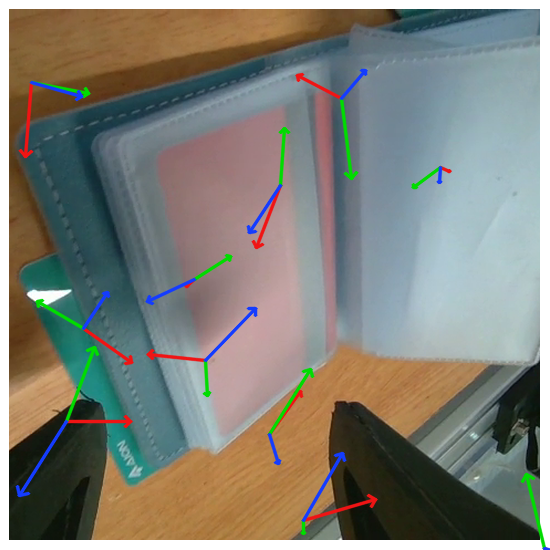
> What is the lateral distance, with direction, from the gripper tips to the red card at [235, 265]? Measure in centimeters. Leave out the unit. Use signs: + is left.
-0.4
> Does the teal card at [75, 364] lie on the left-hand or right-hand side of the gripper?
left
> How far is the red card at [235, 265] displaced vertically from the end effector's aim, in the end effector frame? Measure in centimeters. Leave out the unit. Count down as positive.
-2.3
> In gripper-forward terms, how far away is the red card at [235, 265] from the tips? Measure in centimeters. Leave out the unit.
3.4
